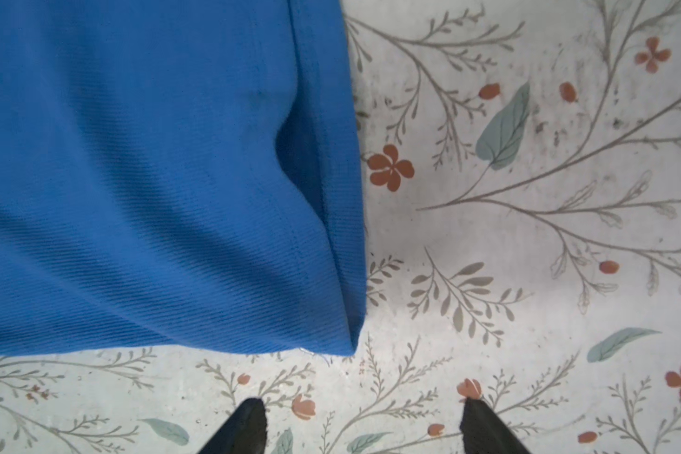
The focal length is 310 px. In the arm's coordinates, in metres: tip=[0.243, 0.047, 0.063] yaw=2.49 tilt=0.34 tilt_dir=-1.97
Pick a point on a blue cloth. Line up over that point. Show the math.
Blue cloth: pixel (142, 180)
Going straight down, the gripper lands at: (371, 338)
Gap right in the image ≈ -0.096 m
Gap up in the image ≈ 0.068 m
Image right, in the arm's axes = (cos(yaw), sin(yaw)) = (cos(2.49), sin(2.49)) = (-0.795, 0.606)
Image up, in the arm's axes = (-sin(yaw), cos(yaw)) = (-0.606, -0.795)
Move = gap right × image right + gap up × image up = -0.096 × (-0.795, 0.606) + 0.068 × (-0.606, -0.795) = (0.035, -0.112) m
Goal = tip + move = (0.243, 0.047) + (0.035, -0.112) = (0.278, -0.065) m
Length of the move = √(0.035² + (-0.112)²) = 0.117 m
Already lined up (within 0.02 m)? 0.117 ≥ 0.02, so no
